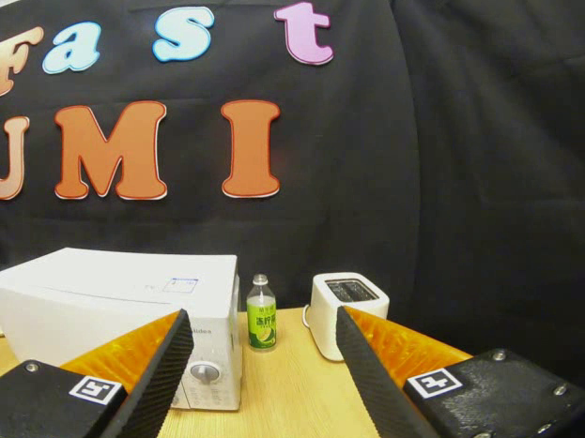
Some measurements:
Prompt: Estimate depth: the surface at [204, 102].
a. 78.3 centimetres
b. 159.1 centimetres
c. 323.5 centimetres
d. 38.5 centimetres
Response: a

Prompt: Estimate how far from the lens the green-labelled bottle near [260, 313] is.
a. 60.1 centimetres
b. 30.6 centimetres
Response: a

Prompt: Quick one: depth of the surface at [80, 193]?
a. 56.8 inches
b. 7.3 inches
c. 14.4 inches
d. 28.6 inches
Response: d

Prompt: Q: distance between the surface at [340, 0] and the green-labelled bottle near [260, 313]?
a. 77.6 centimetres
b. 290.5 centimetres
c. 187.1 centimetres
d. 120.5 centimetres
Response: d

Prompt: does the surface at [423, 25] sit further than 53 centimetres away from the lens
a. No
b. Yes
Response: b

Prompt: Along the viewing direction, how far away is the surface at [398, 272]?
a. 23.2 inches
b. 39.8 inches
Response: b

